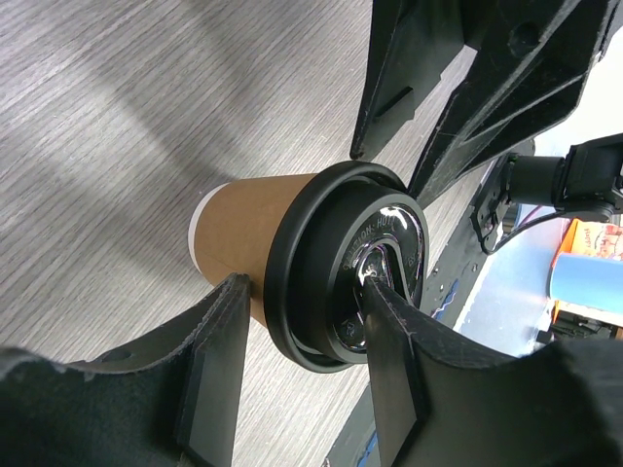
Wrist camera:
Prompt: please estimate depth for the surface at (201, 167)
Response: about 8.0 in

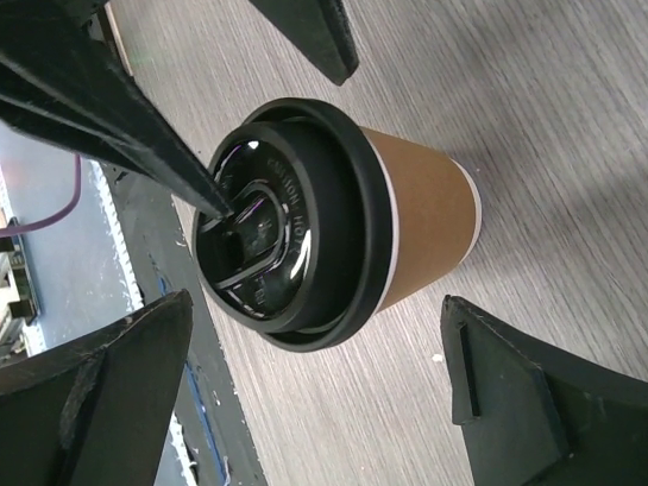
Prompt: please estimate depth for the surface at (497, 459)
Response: about 3.9 in

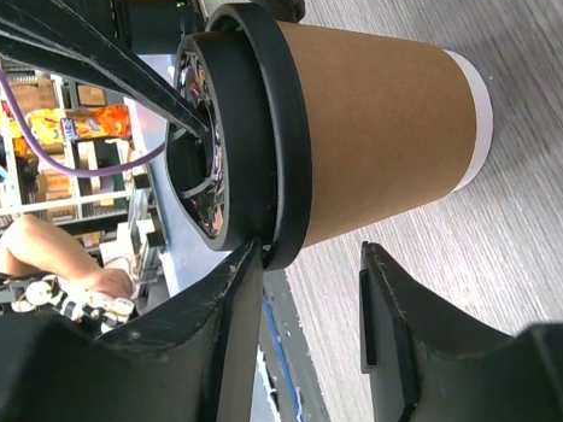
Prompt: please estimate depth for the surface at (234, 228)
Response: about 5.4 in

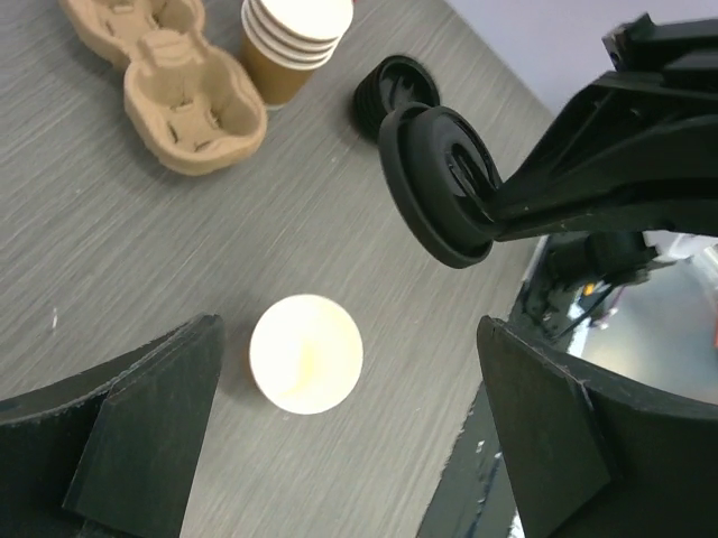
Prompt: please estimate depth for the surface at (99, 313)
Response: about 13.9 in

